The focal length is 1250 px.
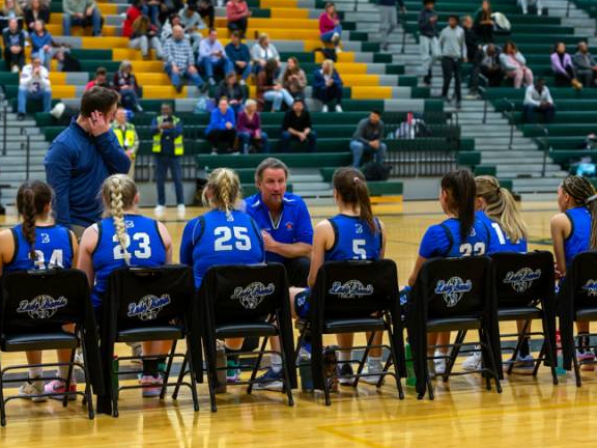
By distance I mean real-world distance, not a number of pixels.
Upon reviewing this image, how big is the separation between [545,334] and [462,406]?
900 mm

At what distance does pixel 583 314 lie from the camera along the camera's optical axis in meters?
7.49

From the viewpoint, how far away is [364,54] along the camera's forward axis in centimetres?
2820

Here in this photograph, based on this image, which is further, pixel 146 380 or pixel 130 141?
pixel 130 141

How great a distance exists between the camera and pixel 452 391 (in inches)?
290

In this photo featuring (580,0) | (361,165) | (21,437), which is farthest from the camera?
(580,0)

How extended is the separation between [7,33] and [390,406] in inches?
702

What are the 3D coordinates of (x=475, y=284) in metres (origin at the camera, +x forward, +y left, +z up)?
(7.22, -1.02, -0.35)

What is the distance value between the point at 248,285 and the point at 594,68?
23709 millimetres

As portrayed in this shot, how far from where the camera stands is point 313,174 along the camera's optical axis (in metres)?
23.5

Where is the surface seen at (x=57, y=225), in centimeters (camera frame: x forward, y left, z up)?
(705, 136, -1)

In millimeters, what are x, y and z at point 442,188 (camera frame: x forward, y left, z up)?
(7552, -868, 216)

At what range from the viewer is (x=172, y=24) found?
25085 mm

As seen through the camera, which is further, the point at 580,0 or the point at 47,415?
the point at 580,0

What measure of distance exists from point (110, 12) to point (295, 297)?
20.1 m

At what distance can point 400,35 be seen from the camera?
29755 mm

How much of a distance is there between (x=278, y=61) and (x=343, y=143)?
2375 millimetres

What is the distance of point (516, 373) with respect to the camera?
312 inches

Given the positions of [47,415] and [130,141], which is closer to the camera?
[47,415]

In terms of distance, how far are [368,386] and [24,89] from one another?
16206 millimetres

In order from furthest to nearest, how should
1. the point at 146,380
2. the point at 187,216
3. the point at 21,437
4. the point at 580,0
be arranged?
the point at 580,0 > the point at 187,216 > the point at 146,380 > the point at 21,437

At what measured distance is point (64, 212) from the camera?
299 inches

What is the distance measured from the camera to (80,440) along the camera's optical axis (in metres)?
6.11
